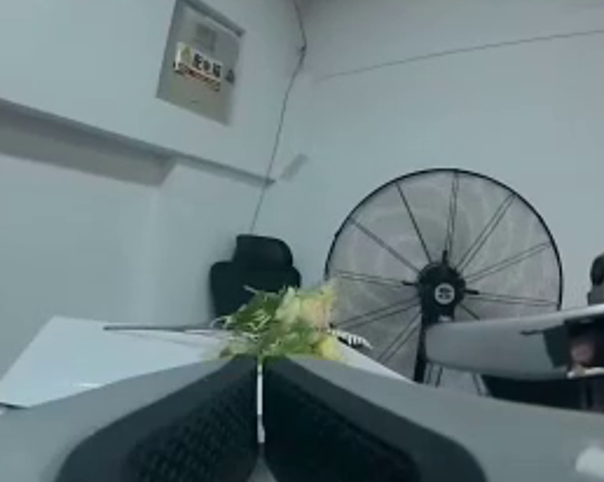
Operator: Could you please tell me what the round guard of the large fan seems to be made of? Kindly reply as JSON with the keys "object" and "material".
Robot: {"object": "fan guard", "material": "metal wire"}
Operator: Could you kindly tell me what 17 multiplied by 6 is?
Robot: 17 multiplied by 6 is 102.
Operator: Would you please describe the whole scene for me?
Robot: The view looks over a gripper's dark, textured pads towards some pale flowers with green leaves and a white surface. Behind them are a large round fan and a black chair against plain, light-coloured walls. A panel with a label on it is set high on the wall to the left, with a cable running down nearby.
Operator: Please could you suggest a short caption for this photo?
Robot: Pale flowers before a large fan
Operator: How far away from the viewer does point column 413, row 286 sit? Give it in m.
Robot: 1.24 m
